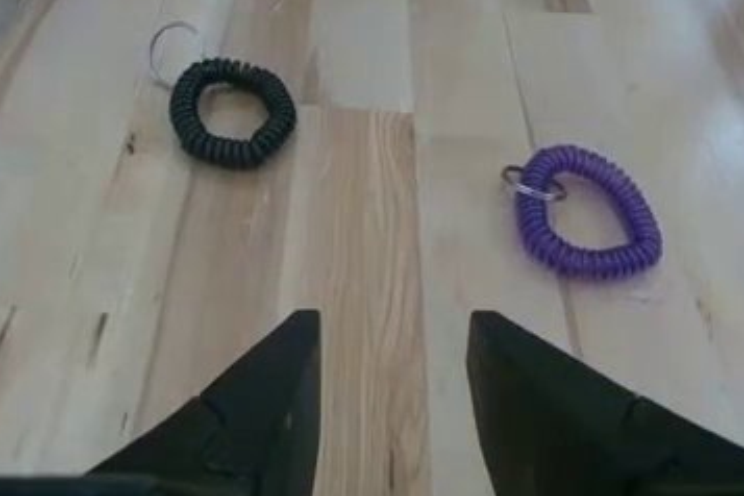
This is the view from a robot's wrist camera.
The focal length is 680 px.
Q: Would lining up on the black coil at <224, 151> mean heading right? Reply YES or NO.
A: NO
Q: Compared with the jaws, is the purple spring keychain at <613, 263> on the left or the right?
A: right
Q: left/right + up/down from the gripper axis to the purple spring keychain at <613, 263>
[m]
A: 0.076m right, 0.027m down
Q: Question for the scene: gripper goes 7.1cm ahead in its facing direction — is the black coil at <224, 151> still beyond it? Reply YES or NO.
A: YES
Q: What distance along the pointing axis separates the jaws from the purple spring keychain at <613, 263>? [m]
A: 0.099m
